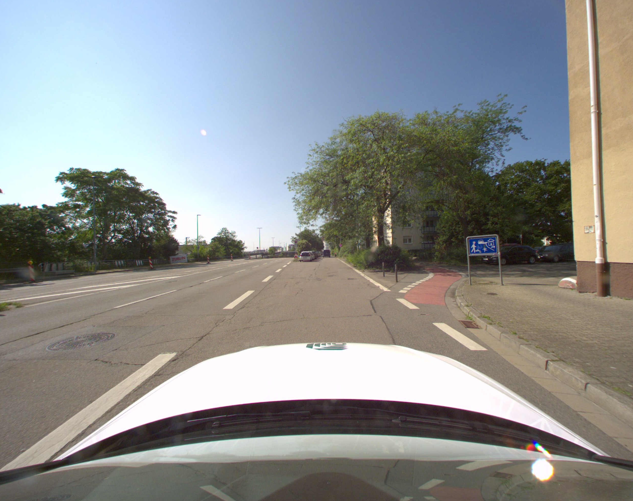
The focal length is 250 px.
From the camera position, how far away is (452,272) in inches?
579

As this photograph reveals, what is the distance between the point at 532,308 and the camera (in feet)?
17.4

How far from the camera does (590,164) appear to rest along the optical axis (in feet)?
20.3

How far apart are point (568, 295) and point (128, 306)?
38.7ft

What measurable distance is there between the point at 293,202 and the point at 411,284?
46.6 ft

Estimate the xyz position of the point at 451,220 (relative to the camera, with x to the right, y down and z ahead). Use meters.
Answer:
(18.89, -4.08, 33.75)

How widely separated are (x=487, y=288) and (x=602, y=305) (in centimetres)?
335

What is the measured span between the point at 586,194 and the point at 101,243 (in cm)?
5278

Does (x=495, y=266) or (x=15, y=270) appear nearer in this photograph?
(x=495, y=266)

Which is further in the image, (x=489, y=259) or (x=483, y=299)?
(x=489, y=259)

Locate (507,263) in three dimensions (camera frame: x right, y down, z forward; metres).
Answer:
(16.23, 1.05, 20.45)

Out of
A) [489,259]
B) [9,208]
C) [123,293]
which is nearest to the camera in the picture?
[123,293]

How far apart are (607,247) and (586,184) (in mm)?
1705

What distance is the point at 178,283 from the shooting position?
12322 millimetres

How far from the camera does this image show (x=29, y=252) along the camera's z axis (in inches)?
885

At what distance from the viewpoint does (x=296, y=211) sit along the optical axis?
22.1 metres

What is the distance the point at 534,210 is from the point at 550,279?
46.4 feet

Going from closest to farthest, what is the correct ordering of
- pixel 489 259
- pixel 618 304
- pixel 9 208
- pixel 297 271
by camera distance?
pixel 618 304
pixel 297 271
pixel 489 259
pixel 9 208

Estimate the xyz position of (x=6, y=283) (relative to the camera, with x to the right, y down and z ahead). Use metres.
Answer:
(-20.95, 2.20, 17.28)

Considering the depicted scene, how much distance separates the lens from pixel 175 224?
1730 inches

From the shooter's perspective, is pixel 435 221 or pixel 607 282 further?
pixel 435 221

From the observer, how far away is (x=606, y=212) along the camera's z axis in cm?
589

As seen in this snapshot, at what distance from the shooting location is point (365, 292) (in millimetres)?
8556
